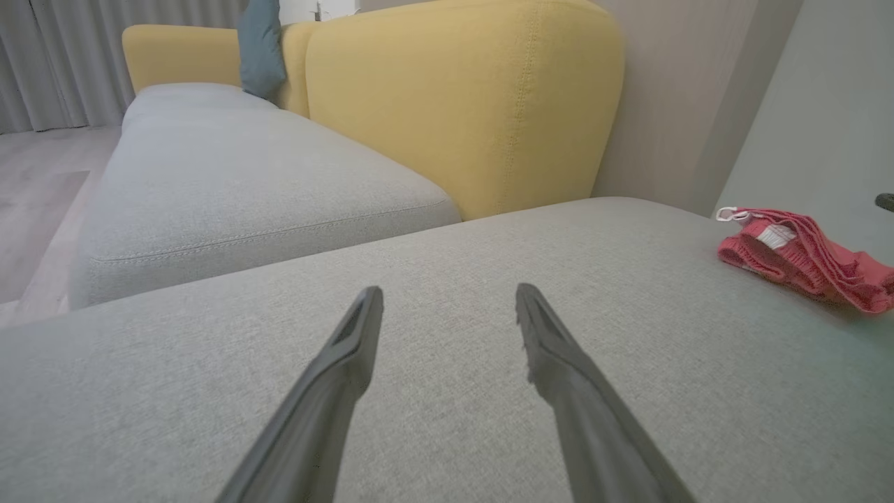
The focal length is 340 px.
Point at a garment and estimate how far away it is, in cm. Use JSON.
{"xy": [802, 258], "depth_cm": 30.4}
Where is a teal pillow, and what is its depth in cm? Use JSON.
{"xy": [260, 45], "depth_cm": 141.8}
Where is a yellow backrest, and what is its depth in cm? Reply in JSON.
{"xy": [454, 104], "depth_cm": 64.5}
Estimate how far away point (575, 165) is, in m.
0.68
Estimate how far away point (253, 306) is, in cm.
24.8
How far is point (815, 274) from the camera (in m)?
0.30
